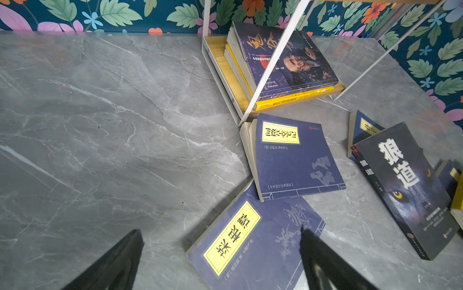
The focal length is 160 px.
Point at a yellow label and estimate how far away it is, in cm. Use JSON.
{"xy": [219, 254], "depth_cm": 20.5}
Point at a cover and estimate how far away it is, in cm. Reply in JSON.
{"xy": [296, 165], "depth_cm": 28.4}
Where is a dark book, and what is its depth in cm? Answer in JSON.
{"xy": [396, 167], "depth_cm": 32.5}
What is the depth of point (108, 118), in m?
0.268
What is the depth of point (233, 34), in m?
0.305
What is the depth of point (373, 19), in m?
0.611
